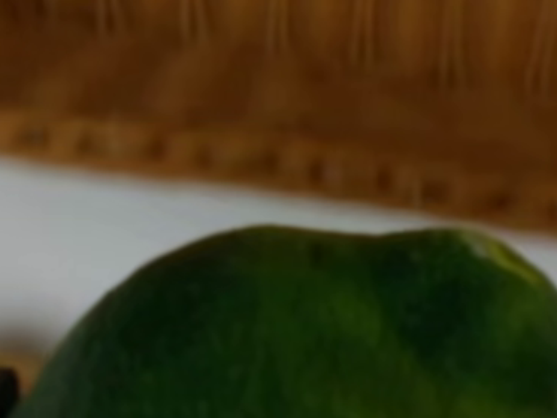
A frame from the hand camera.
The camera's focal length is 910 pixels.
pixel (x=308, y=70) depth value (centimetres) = 25.0
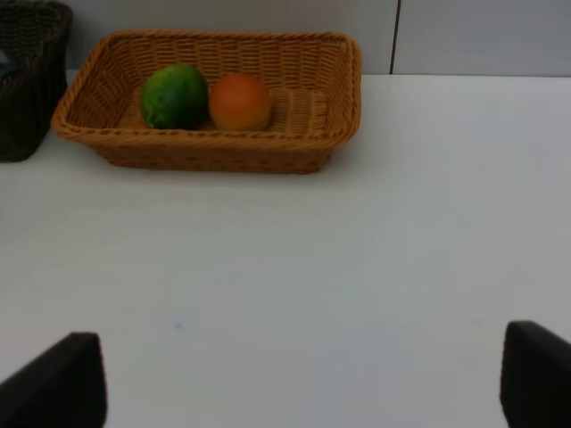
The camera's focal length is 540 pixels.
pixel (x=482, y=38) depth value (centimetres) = 61.2
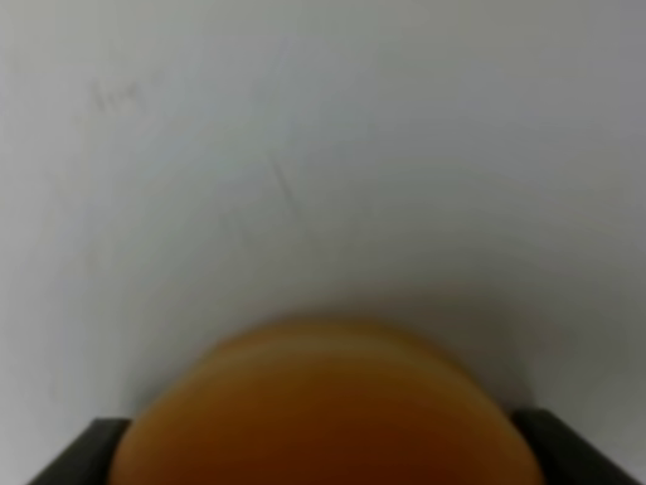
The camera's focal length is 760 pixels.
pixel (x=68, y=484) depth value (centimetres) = 9.4
